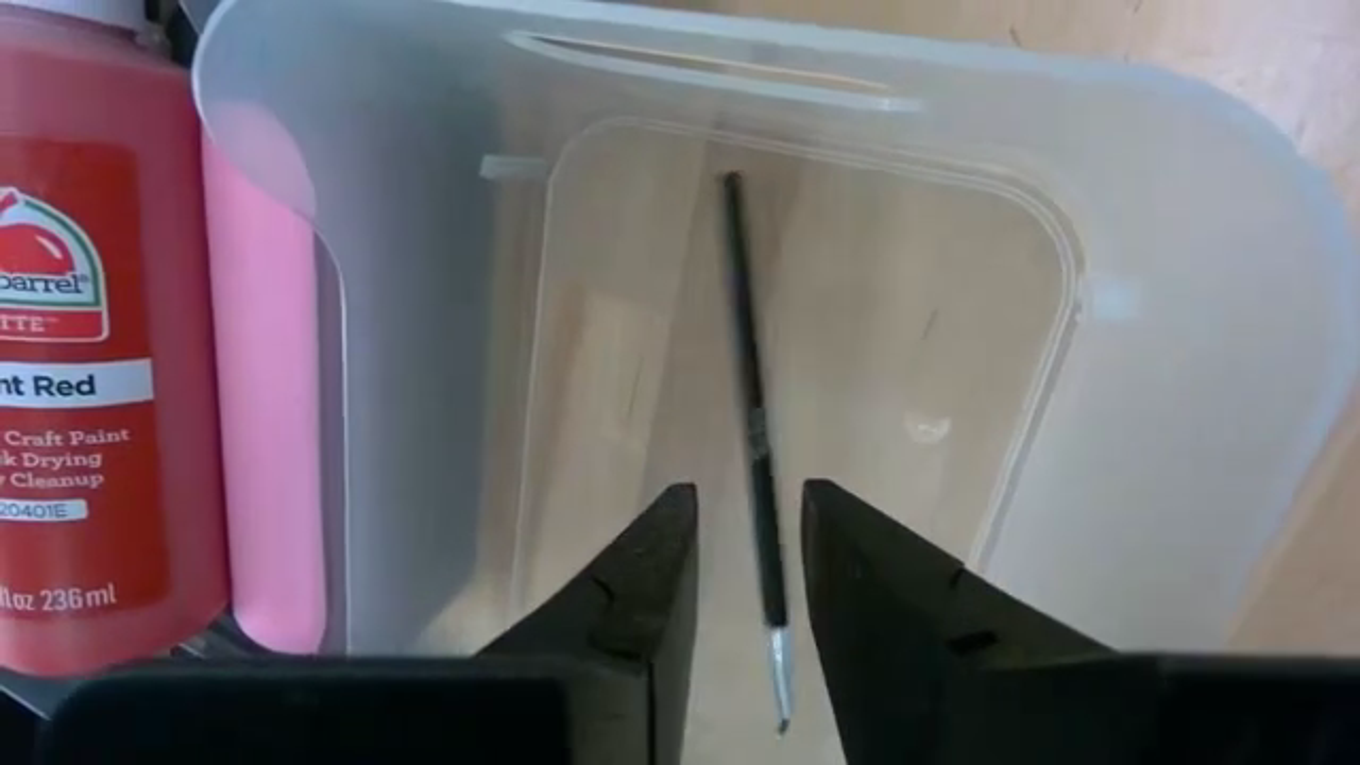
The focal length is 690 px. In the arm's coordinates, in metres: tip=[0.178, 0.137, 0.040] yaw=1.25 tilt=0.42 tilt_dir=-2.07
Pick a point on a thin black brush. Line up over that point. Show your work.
Thin black brush: at (749, 370)
Going straight down, the gripper lands at: (825, 414)
Gap right in the image: about -0.018 m
Gap up in the image: about 0.008 m
Image right, in the arm's axes = (cos(yaw), sin(yaw)) = (cos(1.25), sin(1.25)) = (0.315, 0.949)
Image up, in the arm's axes = (-sin(yaw), cos(yaw)) = (-0.949, 0.315)
Move = gap right * image right + gap up * image up = -0.018 * (0.315, 0.949) + 0.008 * (-0.949, 0.315) = (-0.013, -0.015) m
Goal = tip + move = (0.178, 0.137) + (-0.013, -0.015) = (0.165, 0.122) m
Length of the move = sqrt((-0.013)^2 + (-0.015)^2) = 0.01985 m
Lined up before moving (within 0.02 m)? 0.01985 < 0.02, so yes
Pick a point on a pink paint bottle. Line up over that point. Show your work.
Pink paint bottle: at (107, 364)
Going straight down, the gripper lands at: (825, 414)
Gap right in the image: about -0.131 m
Gap up in the image: about 0.016 m
Image right, in the arm's axes = (cos(yaw), sin(yaw)) = (cos(1.25), sin(1.25)) = (0.315, 0.949)
Image up, in the arm's axes = (-sin(yaw), cos(yaw)) = (-0.949, 0.315)
Move = gap right * image right + gap up * image up = -0.131 * (0.315, 0.949) + 0.016 * (-0.949, 0.315) = (-0.056, -0.119) m
Goal = tip + move = (0.178, 0.137) + (-0.056, -0.119) = (0.122, 0.018) m
Length of the move = sqrt((-0.056)^2 + (-0.119)^2) = 0.132 m
Lined up before moving (within 0.02 m)? 0.132 >= 0.02, so no
